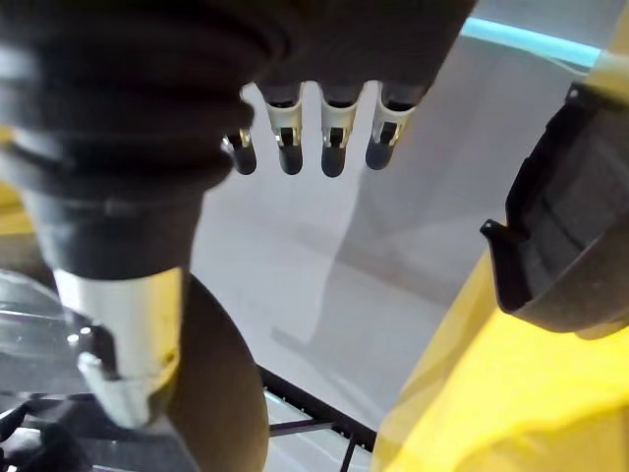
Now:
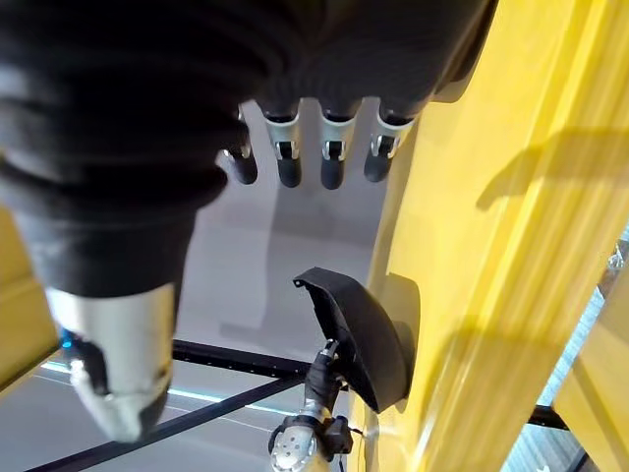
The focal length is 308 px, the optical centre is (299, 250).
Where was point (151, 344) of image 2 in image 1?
on the gripper
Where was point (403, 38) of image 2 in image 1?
on the gripper
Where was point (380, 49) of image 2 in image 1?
on the gripper
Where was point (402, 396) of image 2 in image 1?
out of view
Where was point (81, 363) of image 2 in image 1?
on the gripper
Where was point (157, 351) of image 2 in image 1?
on the gripper
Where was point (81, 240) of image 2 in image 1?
on the gripper
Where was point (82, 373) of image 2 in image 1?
on the gripper
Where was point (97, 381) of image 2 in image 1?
on the gripper
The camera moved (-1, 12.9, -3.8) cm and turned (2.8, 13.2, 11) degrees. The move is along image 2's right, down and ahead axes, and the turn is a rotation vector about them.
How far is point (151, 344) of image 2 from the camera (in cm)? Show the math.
Match in image 1: it moves with the camera, so can't triangulate
Estimated depth ≈ 7.4 cm
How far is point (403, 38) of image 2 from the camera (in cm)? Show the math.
Match in image 1: it moves with the camera, so can't triangulate
Estimated depth ≈ 7.3 cm
